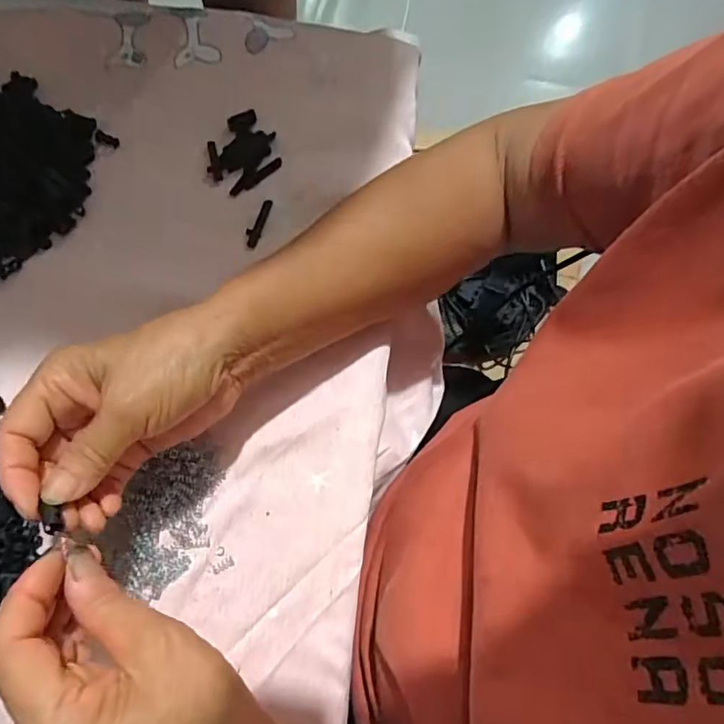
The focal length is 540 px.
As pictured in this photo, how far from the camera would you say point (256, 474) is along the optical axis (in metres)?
0.328

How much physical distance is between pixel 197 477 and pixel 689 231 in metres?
0.271

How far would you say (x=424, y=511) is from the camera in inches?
12.88

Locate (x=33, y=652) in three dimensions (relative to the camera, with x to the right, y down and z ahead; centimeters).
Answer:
(-12.2, 10.8, 17.5)

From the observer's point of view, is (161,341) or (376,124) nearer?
(161,341)

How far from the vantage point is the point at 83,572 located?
212mm

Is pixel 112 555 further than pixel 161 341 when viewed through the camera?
Yes

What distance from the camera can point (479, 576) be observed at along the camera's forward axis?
10.30 inches

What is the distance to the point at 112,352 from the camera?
0.814ft

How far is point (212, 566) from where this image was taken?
305 millimetres

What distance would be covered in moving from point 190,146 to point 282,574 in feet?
1.007

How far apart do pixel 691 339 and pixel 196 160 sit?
325 mm

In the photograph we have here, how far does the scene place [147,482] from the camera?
0.303m

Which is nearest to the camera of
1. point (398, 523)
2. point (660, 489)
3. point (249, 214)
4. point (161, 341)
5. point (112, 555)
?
point (660, 489)

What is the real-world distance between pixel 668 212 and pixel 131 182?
1.067 feet

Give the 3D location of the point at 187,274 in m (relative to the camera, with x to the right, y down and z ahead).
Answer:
(-0.123, -0.060, 0.371)

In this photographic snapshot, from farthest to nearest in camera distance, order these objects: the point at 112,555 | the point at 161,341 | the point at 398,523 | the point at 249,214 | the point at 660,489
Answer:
the point at 249,214
the point at 398,523
the point at 112,555
the point at 161,341
the point at 660,489

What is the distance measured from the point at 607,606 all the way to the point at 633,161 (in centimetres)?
19.9

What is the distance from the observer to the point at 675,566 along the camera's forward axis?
19.1 centimetres

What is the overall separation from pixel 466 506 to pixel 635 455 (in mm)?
94

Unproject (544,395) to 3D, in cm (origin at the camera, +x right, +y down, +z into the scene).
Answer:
(9.1, 1.9, 29.2)

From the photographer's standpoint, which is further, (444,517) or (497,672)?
(444,517)

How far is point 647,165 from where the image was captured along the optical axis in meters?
0.276
